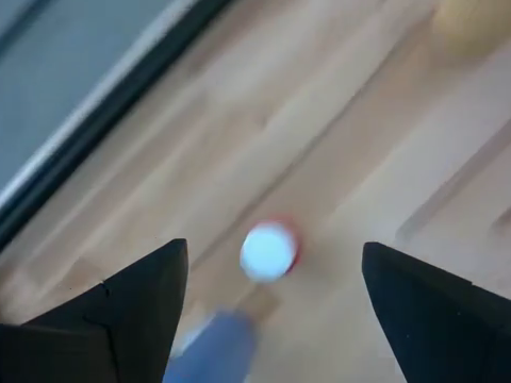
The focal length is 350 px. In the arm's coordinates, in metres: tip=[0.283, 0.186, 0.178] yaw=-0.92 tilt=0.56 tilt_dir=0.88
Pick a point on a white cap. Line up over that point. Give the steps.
White cap: pixel (268, 248)
Going straight down, the gripper lands at: (284, 257)
Error right in the picture: about -0.008 m
Error up in the picture: about 0.005 m
Picture right, in the arm's axes = (cos(yaw), sin(yaw)) = (cos(-0.92), sin(-0.92)) = (0.606, -0.796)
Picture up, in the arm's axes = (-sin(yaw), cos(yaw)) = (0.796, 0.606)
Move = error right * picture right + error up * picture up = -0.008 * (0.606, -0.796) + 0.005 * (0.796, 0.606) = (-0.001, 0.009) m
Target = tip + move = (0.283, 0.186) + (-0.001, 0.009) = (0.282, 0.195) m
Length of the move = sqrt((-0.001)^2 + 0.009^2) = 0.009 m
Lined up before the move (within 0.02 m)? 0.009 < 0.02, so yes
